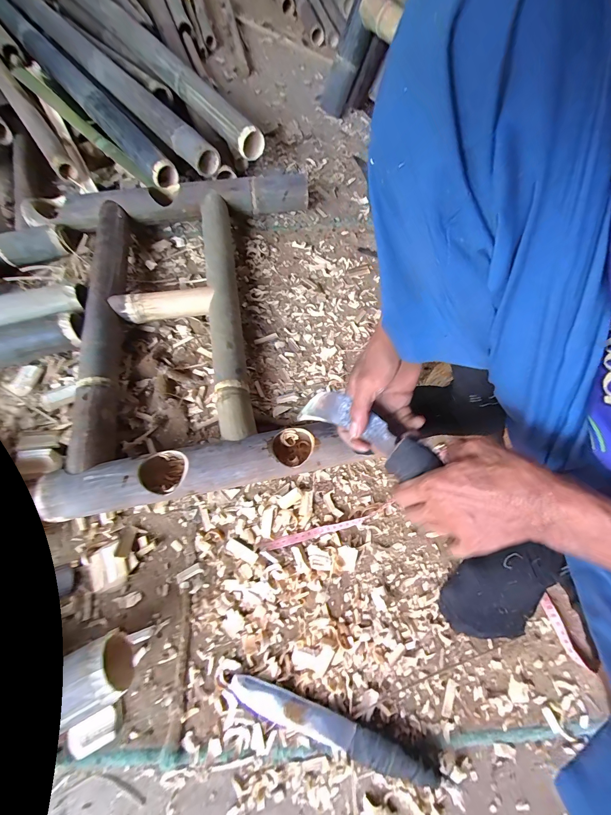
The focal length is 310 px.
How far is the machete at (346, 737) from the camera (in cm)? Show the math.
Endpoints: (225, 681), (441, 782)
Real span ~ 28.9 cm
Apparent span = sqrt((441 - 225)**2 + (782 - 681)**2) = 238 px
Distance = focal length * real span / apparent span = 310 * 28.9 / 238 = 37.6 cm
